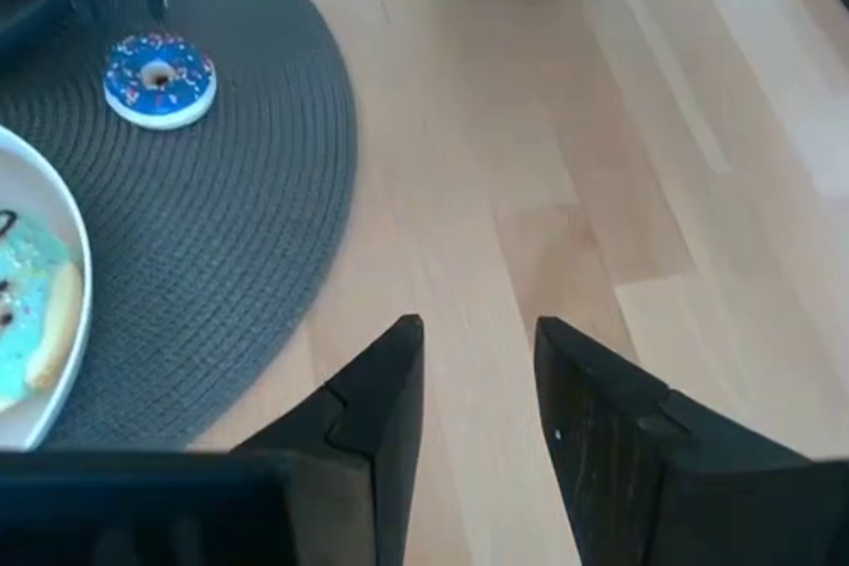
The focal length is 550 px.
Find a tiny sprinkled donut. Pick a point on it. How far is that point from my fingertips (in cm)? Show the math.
Where the fingertips would meet: pixel (485, 354), depth ≈ 10.9 cm
Tiny sprinkled donut: pixel (162, 73), depth ≈ 26.1 cm
Forward = object depth - fingertip depth = 26.1 - 10.9 = 15.2 cm
Right of the fingertips ≈ -13.9 cm
Down from the fingertips ≈ -10.7 cm
Distance = √(forward² + right² + down²) = √(15.2² + (-13.9)² + (-10.7)²) = 23.2 cm
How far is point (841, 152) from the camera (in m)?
0.312
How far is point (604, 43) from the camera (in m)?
0.325
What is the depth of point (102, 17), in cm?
28.5
